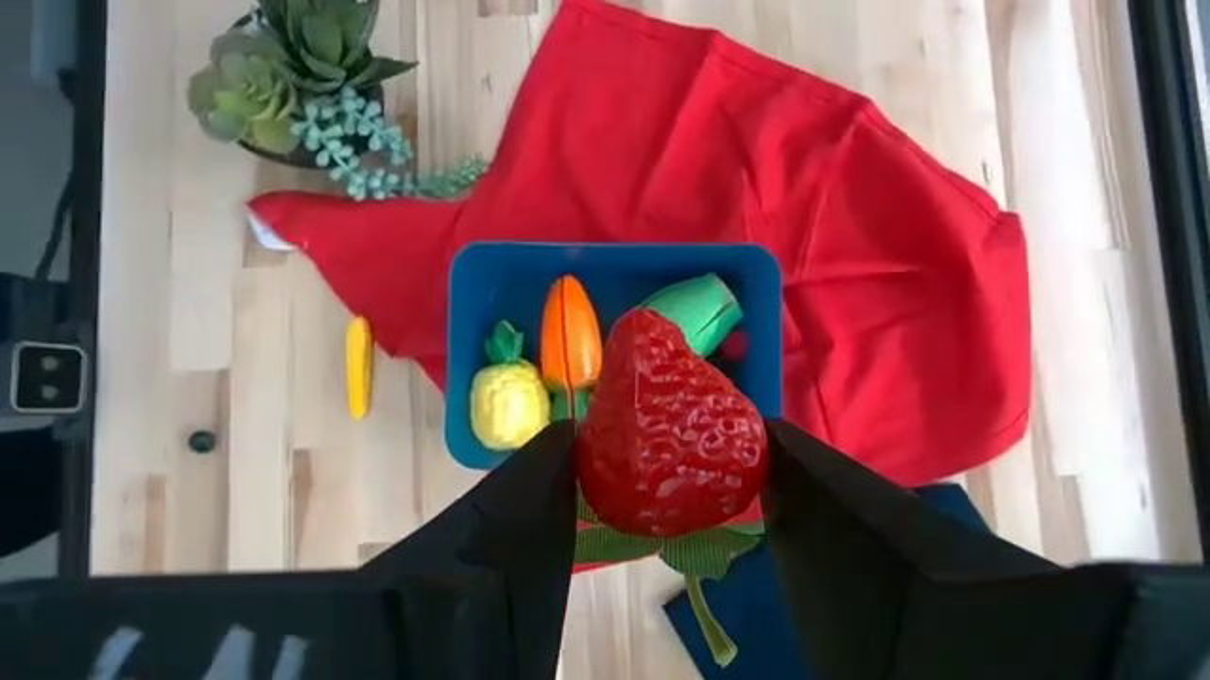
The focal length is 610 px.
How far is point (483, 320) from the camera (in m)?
0.392
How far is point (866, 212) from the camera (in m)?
0.402
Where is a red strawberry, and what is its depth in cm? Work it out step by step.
Position in the image: (670, 444)
Edges: (599, 383), (730, 516)
Apparent size = sqrt((730 - 599)**2 + (516 - 383)**2) = 187 px
Real size ~ 3.0 cm
Depth = focal length * real size / apparent size = 610 * 3.0 / 187 = 9.8 cm
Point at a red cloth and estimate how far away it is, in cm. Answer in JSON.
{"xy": [677, 140], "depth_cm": 41.4}
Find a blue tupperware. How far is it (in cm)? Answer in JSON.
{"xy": [505, 272], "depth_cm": 39.4}
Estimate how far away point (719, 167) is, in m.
0.411
